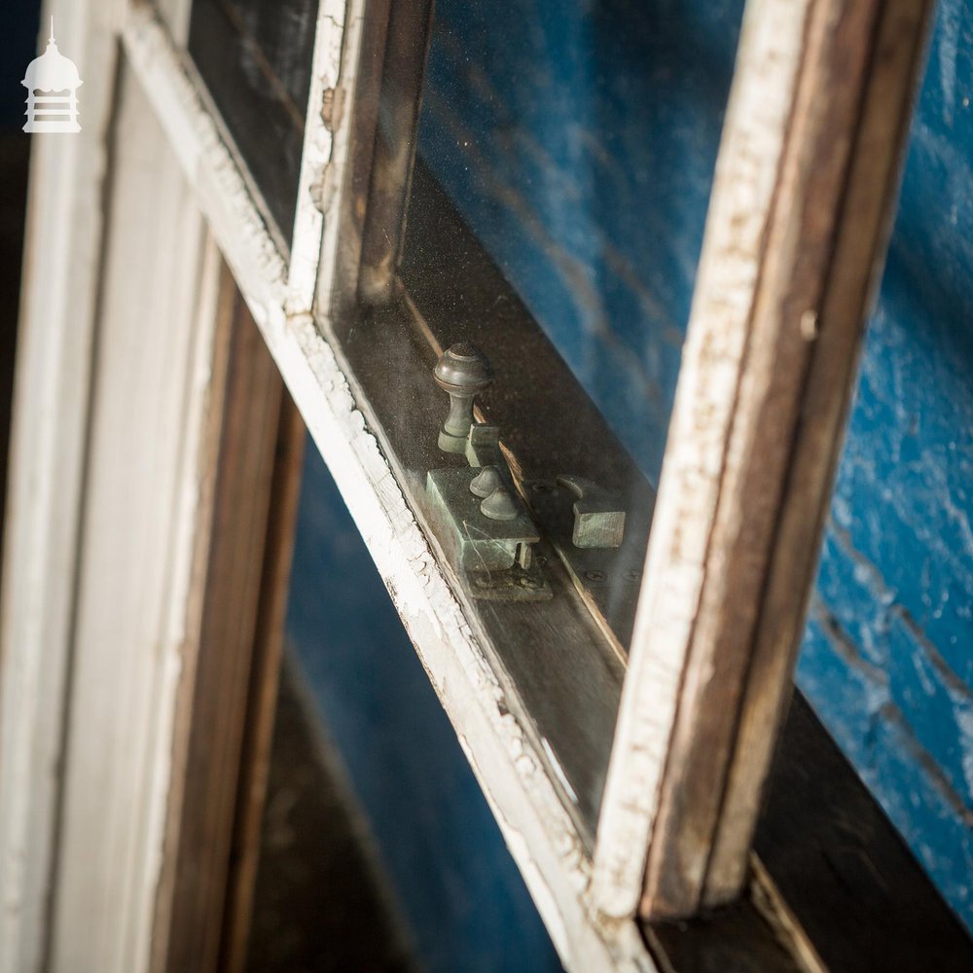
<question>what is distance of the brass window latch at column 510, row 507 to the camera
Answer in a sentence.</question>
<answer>Relative to the camera, the brass window latch at column 510, row 507 sits at a depth of 0.460 meters.</answer>
